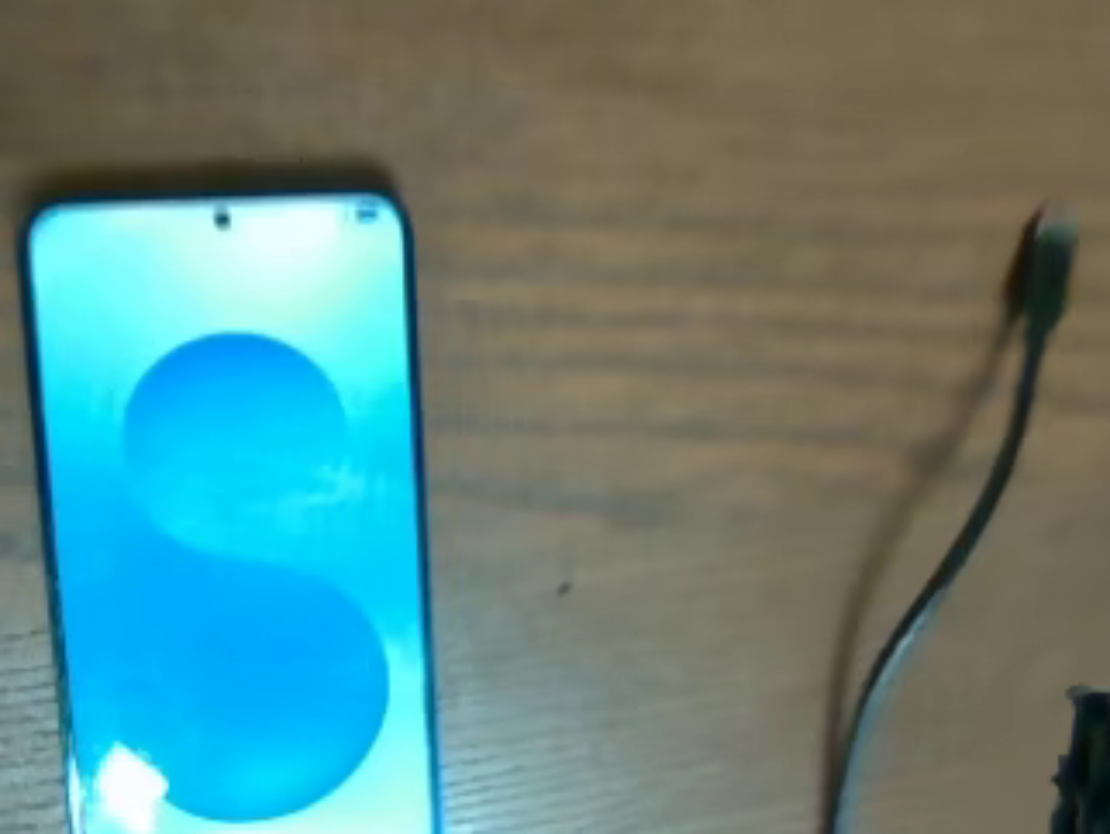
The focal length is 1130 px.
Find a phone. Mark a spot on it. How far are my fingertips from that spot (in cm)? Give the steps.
Where the fingertips would meet: pixel (525, 766), depth ≈ 9.5 cm
Phone: pixel (225, 363), depth ≈ 22.1 cm
Forward = object depth − fingertip depth = 22.1 − 9.5 = 12.6 cm
Right of the fingertips ≈ -6.0 cm
Down from the fingertips ≈ -3.5 cm
Total distance = √(forward² + right² + down²) = √(12.6² + (-6.0)² + (-3.5)²) = 14.4 cm
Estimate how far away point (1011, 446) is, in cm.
29.0
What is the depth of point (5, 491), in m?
0.220
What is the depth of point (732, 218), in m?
0.261
